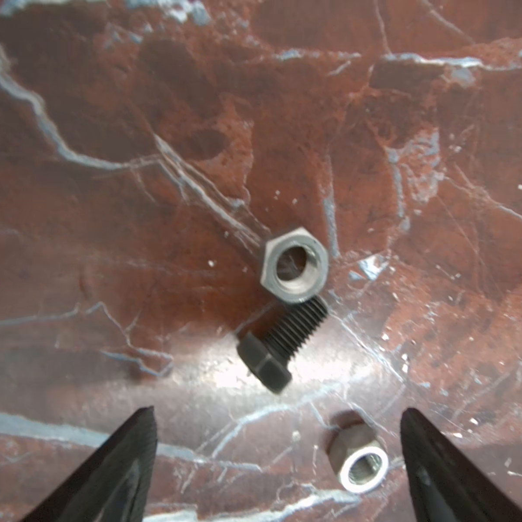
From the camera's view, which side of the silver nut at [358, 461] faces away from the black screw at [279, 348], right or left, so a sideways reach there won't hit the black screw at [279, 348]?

Right.

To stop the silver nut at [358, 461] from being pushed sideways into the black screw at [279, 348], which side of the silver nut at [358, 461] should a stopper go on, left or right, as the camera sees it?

Left.

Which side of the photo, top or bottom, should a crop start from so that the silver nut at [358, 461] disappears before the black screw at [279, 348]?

Bottom.

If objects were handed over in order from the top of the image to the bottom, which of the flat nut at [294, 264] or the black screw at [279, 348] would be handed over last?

The black screw.

